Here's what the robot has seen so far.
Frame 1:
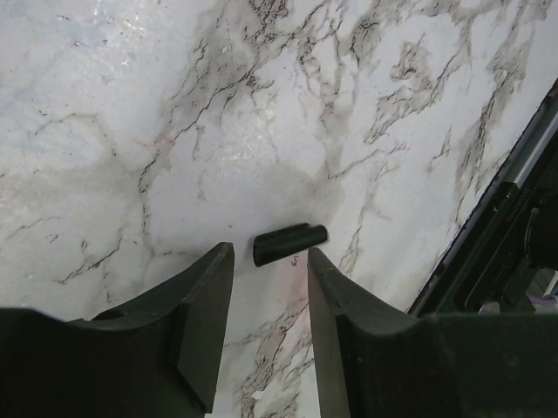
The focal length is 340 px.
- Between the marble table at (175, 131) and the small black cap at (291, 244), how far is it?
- 8 cm
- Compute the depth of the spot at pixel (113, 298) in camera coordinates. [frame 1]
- 15 cm
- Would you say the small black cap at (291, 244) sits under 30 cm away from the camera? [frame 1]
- Yes
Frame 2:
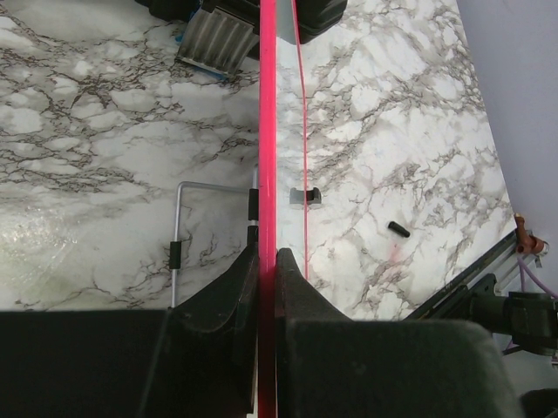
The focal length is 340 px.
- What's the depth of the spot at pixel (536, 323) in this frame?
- 49 cm
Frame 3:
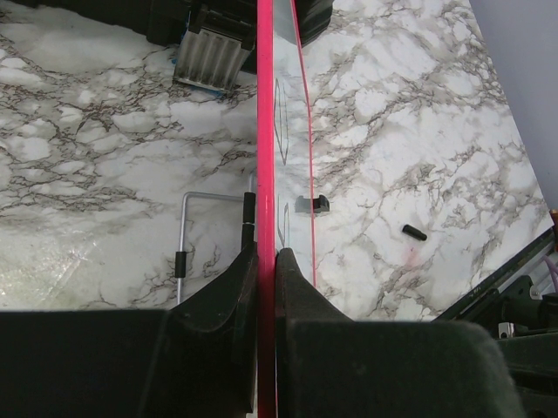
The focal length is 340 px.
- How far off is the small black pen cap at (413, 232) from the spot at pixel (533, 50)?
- 49 cm
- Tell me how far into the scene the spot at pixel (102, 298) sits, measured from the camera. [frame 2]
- 29 cm
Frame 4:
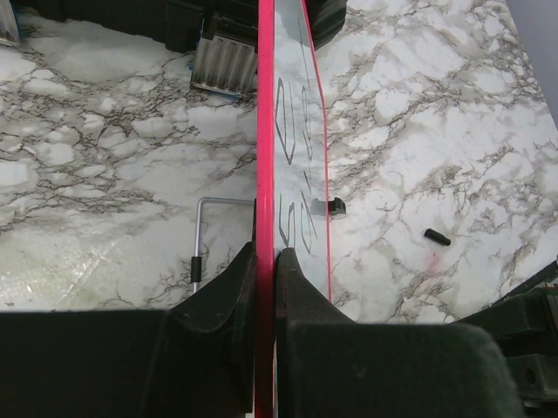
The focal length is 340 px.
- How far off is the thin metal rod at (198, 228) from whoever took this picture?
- 36 cm
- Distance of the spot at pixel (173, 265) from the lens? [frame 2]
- 32 cm
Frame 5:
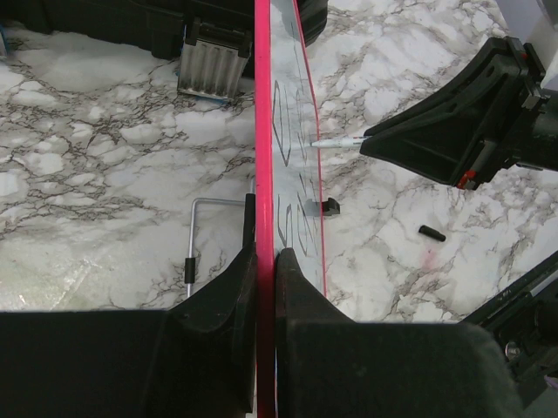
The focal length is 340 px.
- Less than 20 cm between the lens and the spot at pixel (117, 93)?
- No
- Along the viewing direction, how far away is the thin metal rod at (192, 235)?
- 36 cm
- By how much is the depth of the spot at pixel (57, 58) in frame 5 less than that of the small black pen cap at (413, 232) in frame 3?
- 15 cm
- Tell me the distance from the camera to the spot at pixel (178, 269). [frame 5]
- 35 cm
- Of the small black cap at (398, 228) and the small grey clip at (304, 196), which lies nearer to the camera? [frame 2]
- The small grey clip
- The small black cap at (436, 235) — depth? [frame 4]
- 48 cm
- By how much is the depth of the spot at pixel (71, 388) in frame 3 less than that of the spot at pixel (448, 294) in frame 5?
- 44 cm
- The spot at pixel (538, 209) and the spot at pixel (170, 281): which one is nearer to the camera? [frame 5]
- The spot at pixel (170, 281)
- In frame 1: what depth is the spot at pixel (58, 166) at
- 13 cm
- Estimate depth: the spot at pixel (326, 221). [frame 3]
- 44 cm
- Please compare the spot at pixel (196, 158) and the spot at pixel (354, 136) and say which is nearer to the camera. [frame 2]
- The spot at pixel (196, 158)
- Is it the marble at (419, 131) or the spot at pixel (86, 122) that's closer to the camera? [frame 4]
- The spot at pixel (86, 122)
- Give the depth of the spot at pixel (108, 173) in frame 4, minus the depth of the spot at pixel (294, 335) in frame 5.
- 29 cm
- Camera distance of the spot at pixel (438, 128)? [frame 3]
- 58 cm
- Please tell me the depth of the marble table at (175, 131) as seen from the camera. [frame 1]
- 15 cm
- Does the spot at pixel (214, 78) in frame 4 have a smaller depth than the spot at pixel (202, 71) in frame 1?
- No
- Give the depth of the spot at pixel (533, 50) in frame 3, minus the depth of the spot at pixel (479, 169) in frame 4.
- 12 cm
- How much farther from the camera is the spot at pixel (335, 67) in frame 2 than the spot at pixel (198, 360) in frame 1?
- 40 cm
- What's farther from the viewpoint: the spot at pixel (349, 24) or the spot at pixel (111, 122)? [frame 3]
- The spot at pixel (349, 24)
